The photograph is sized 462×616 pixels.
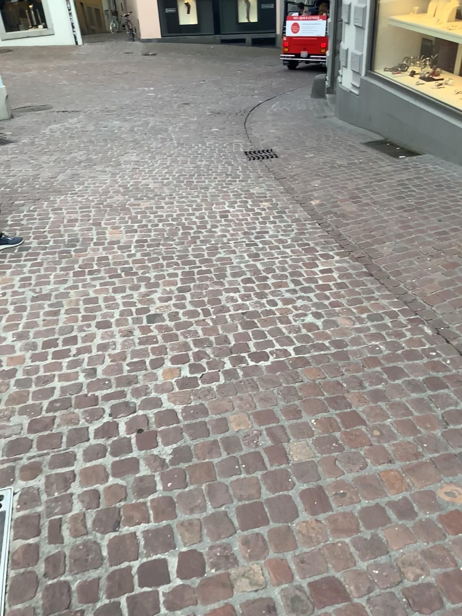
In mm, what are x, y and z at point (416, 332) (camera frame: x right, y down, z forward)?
(982, 162, 2697)

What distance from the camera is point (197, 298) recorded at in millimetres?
3100

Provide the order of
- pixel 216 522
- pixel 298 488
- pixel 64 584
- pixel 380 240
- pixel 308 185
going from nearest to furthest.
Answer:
pixel 64 584, pixel 216 522, pixel 298 488, pixel 380 240, pixel 308 185

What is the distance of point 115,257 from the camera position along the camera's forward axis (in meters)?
3.67

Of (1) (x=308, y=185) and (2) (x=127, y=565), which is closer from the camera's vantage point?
(2) (x=127, y=565)

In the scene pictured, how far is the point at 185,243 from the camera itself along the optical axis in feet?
12.7

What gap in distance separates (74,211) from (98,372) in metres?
2.44

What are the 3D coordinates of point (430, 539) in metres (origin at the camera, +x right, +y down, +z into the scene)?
(0.64, 0.76, 1.63)

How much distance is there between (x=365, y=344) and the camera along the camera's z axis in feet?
8.60

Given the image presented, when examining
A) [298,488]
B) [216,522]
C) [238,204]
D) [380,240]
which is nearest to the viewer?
[216,522]

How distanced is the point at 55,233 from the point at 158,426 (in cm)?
247

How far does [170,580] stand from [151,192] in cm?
392

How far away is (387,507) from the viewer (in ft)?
5.71

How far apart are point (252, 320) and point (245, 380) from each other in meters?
0.54

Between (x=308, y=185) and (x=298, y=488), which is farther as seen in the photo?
(x=308, y=185)

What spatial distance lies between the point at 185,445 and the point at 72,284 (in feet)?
5.52

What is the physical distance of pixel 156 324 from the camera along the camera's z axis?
284cm

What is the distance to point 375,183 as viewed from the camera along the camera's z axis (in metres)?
4.93

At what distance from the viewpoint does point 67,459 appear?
1965 mm

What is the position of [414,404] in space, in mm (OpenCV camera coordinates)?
(788, 441, 2193)

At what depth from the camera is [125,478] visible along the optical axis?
1.88 meters

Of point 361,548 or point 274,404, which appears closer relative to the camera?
point 361,548

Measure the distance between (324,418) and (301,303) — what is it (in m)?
1.00
